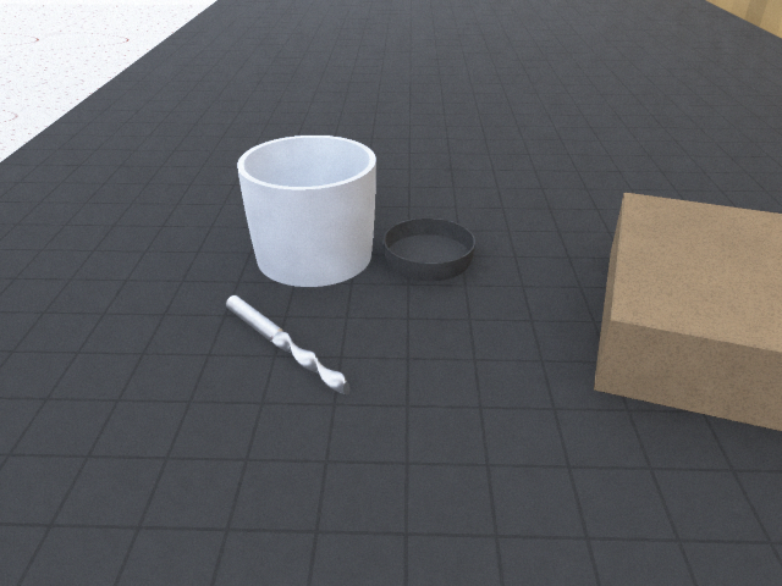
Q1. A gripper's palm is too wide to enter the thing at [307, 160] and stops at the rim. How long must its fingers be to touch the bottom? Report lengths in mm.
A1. Roughly 58 millimeters

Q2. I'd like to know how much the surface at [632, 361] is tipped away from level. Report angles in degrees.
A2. Roughly 90°

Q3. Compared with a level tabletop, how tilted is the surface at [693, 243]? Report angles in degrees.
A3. Roughly 0°

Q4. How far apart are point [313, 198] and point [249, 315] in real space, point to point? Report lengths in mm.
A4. Roughly 69 millimeters

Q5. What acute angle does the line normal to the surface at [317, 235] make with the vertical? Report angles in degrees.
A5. Roughly 87°

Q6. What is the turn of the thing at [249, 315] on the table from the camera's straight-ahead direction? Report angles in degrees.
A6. Roughly 44°

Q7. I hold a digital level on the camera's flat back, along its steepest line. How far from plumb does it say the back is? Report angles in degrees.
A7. Roughly 34°

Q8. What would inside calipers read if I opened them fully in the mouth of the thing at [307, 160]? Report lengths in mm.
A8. Roughly 70 millimeters

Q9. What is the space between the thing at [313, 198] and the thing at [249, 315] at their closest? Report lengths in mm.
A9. Roughly 28 millimeters

